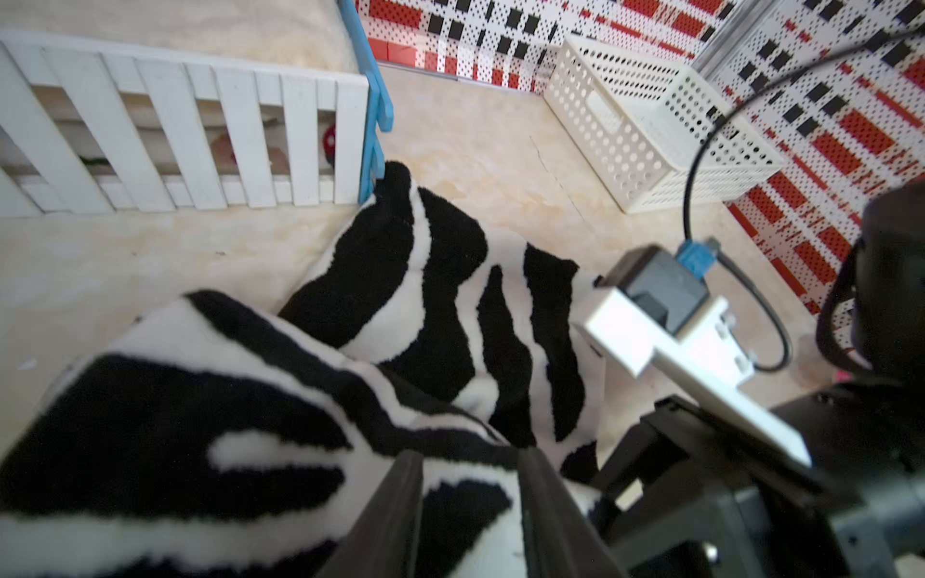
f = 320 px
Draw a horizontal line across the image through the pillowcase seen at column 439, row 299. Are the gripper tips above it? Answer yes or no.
No.

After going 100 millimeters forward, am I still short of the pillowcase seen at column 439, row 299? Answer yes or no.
Yes.

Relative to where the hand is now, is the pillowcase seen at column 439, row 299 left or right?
Left.

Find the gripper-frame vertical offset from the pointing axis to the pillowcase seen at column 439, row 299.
34 millimeters down.

